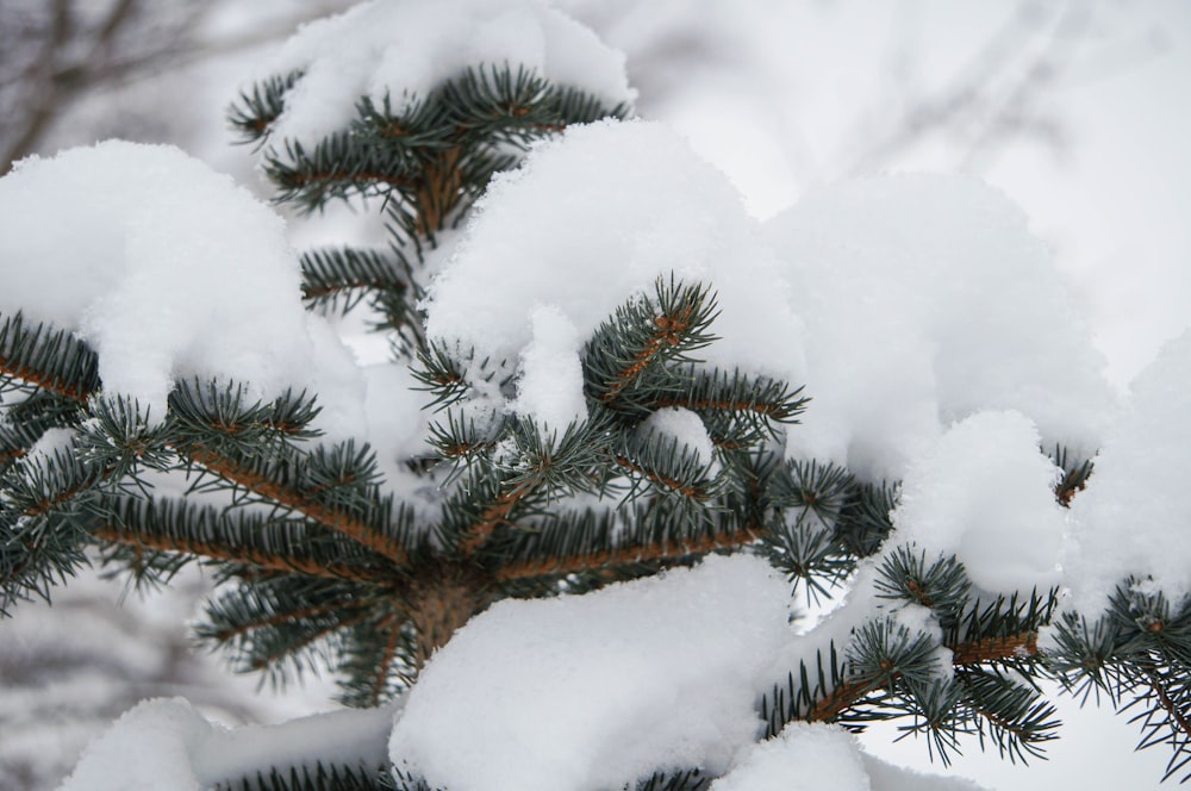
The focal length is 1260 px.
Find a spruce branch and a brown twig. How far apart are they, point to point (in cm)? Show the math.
Spruce branch: pixel (242, 540), depth: about 62.9 cm
Brown twig: pixel (242, 556), depth: about 62.9 cm
Difference in the image plane: about 0.8 cm
Depth difference = 62.9 - 62.9 = 0.0 cm
Distance = sqrt(difference in the image plane^2 + depth difference^2) = sqrt(0.8^2 + 0.0^2) = 0.8 cm
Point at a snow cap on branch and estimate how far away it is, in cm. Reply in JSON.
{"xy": [612, 250], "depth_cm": 51.9}
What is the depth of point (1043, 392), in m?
0.594
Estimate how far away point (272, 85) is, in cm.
66.8
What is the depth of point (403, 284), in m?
0.701
